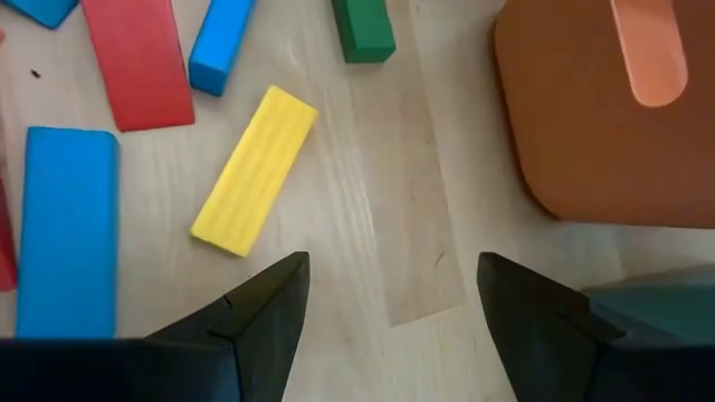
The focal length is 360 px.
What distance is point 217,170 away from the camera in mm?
156

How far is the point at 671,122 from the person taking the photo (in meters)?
0.138

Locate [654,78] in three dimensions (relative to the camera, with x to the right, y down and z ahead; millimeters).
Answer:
(247, -103, 301)

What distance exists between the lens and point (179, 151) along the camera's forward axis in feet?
0.494

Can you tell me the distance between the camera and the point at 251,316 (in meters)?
0.067

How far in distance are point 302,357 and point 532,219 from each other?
15.9cm

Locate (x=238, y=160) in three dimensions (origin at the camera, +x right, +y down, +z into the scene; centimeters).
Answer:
(-4.9, -1.7, 14.6)

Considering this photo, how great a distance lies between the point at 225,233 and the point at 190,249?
1.8cm

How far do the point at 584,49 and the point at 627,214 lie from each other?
0.266 ft

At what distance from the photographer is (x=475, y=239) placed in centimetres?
20.5

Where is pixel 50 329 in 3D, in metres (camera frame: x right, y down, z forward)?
(-0.099, 0.041, 0.114)

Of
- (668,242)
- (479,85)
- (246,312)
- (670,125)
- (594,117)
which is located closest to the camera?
(246,312)

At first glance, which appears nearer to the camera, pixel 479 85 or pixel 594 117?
pixel 594 117

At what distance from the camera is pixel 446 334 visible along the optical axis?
18.8 cm

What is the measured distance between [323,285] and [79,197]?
3.89 inches

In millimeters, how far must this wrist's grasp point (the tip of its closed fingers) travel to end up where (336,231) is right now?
67

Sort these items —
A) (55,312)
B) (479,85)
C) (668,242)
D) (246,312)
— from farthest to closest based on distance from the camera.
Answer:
(668,242) > (479,85) > (55,312) > (246,312)

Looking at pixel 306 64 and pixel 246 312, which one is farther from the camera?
pixel 306 64

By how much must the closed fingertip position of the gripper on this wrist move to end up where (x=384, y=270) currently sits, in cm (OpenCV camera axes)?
(0.2, 1.6, 7.1)

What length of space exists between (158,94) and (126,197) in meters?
0.042

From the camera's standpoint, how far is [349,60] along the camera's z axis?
186 millimetres

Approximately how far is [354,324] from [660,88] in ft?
1.072

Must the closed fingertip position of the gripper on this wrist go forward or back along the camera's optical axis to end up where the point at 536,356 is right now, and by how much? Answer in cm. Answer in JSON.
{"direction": "back", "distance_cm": 3.3}

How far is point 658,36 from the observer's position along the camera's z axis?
31.5 cm

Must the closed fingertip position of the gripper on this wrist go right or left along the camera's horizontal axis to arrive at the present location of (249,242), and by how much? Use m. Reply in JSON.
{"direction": "left", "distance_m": 0.055}

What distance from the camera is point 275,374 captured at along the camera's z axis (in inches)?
3.05

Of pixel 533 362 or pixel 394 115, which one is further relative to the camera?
pixel 394 115
